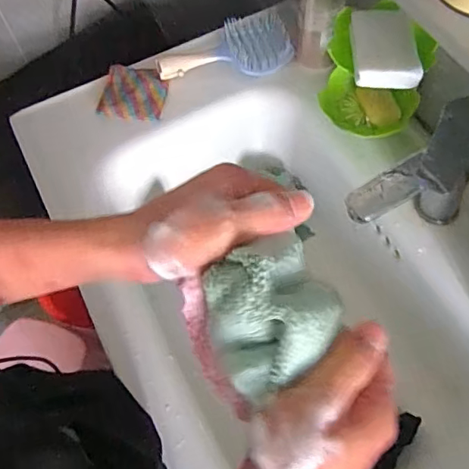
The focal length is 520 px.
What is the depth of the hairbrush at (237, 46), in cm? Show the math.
Opposite edges: (158, 74), (290, 33)
True span parallel to the image plane ≈ 19.6 cm
Span in pixels = √((290 − 158)² + (74 − 33)²) = 138 px
Distance from the camera = focal length × true span / span in pixels = 520 × 19.6 / 138 = 73.9 cm
